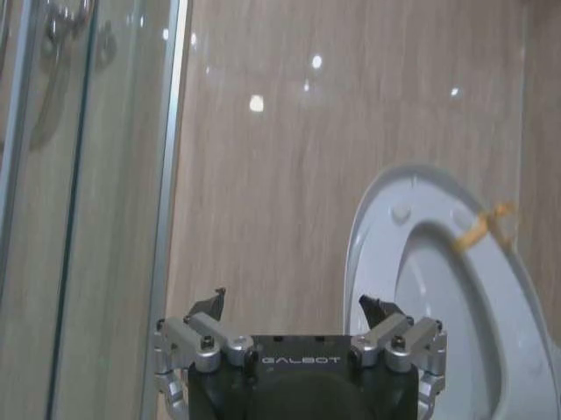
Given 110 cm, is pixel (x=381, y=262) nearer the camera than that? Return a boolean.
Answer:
true
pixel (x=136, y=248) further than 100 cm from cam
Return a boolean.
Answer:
false
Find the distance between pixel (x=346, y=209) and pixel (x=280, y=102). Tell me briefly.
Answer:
My estimate is 30.8 cm.
